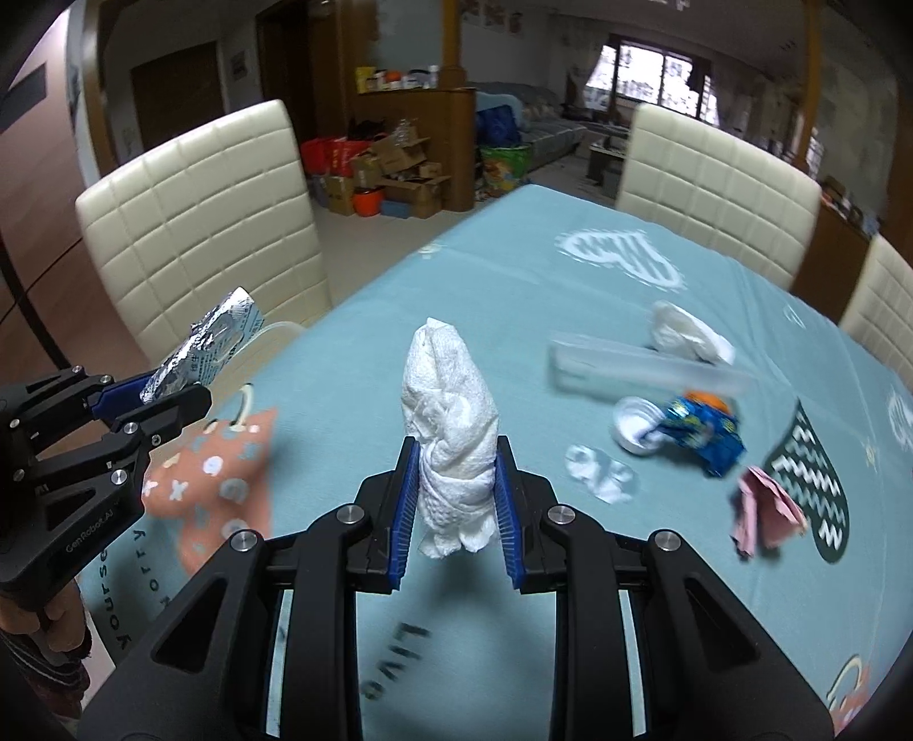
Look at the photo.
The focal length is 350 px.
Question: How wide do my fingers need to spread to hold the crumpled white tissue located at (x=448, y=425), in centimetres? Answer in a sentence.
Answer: A gripper closing on the crumpled white tissue located at (x=448, y=425) needs an opening of about 2.8 centimetres.

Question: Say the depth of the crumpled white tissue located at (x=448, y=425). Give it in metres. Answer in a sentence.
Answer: The crumpled white tissue located at (x=448, y=425) appears at a camera distance of 0.104 metres.

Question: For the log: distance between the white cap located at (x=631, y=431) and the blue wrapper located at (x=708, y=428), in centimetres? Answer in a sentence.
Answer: The real-world distance between the white cap located at (x=631, y=431) and the blue wrapper located at (x=708, y=428) is approximately 5.4 centimetres.

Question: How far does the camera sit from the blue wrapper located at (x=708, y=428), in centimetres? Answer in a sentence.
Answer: Along the camera's viewing axis, the blue wrapper located at (x=708, y=428) is 17.7 centimetres out.

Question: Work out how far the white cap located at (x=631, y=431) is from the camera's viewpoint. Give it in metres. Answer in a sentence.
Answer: In camera coordinates, the white cap located at (x=631, y=431) has a depth of 0.213 metres.

